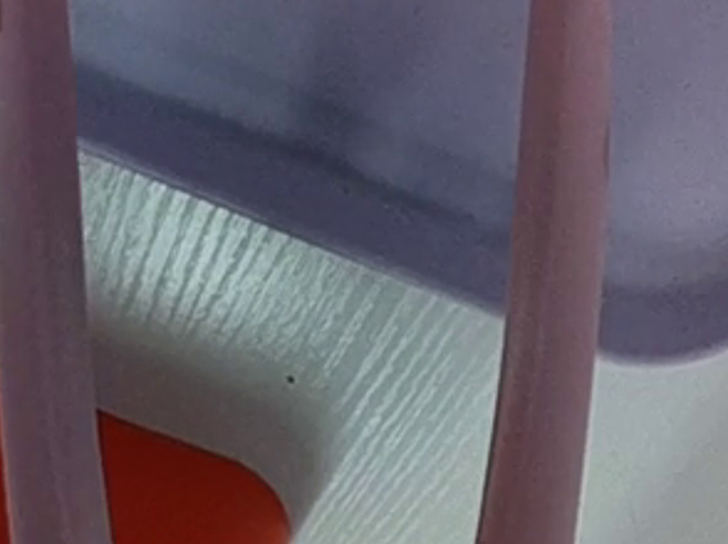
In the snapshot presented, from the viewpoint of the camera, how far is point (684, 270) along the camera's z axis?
15.7 centimetres

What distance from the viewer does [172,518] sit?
156 millimetres

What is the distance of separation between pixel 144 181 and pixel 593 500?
0.12 meters

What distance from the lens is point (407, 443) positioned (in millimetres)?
177

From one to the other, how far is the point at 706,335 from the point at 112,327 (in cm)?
11.5

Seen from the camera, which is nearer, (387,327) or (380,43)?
(380,43)

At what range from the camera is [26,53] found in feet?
0.23

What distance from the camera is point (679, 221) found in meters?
0.15

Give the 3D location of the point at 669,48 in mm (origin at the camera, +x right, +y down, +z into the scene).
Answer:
(53, -38, 138)

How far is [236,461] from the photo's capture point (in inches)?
7.02

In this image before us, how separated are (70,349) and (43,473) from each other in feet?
0.04

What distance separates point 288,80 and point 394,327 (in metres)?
0.05

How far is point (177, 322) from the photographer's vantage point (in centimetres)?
16.3

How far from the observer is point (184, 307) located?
0.529 feet

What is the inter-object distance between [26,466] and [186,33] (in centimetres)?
8.7

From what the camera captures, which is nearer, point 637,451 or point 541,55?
point 541,55

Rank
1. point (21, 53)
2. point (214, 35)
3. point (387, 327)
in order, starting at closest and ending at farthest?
point (21, 53) < point (214, 35) < point (387, 327)

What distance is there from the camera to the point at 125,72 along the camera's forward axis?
5.43 inches

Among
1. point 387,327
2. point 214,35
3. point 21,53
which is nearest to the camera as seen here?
point 21,53

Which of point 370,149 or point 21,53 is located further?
point 370,149

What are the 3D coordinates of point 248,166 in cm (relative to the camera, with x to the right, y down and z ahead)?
(-1.9, -1.8, 14.1)

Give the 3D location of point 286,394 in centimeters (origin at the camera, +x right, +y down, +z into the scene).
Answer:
(-1.6, 2.5, 17.1)

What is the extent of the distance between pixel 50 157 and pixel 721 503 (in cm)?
17.4
